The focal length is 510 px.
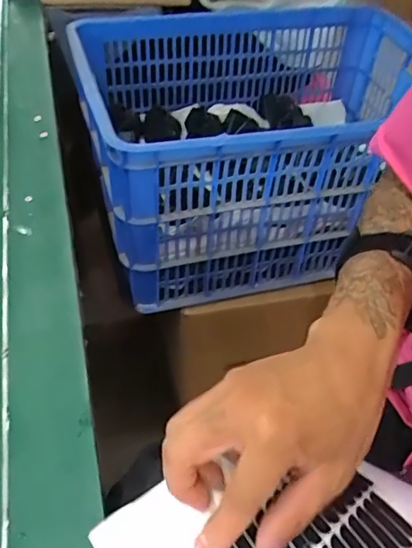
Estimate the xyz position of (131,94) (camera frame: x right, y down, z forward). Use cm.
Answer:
(-13.2, -32.1, 92.5)

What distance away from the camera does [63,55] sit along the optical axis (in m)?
0.81

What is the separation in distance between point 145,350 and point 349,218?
1.637ft

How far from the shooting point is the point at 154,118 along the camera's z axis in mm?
904

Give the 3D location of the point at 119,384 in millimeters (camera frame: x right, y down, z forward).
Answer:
(-173, 220, 1017)

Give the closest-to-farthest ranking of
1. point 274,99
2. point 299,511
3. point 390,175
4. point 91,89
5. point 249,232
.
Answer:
1. point 299,511
2. point 390,175
3. point 91,89
4. point 249,232
5. point 274,99

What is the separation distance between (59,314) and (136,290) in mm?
395

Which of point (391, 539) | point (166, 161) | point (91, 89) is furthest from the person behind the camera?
point (91, 89)

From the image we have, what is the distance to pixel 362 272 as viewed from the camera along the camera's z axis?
350mm

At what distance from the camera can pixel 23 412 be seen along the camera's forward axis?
328 mm

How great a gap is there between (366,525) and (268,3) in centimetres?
94.6

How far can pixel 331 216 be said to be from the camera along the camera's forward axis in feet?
2.56

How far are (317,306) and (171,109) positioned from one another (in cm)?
45.4

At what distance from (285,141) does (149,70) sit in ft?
1.24

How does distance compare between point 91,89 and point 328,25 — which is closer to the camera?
point 91,89

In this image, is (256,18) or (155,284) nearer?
(155,284)

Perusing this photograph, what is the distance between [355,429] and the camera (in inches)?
10.51

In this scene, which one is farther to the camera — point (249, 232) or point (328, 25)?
point (328, 25)

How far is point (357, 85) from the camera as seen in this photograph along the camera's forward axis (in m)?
1.01

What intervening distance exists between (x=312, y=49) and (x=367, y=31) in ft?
0.37

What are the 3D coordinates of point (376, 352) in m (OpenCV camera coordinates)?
(0.100, 0.046, 0.298)

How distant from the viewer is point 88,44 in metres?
0.83

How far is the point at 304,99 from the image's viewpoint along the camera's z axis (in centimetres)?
101.7
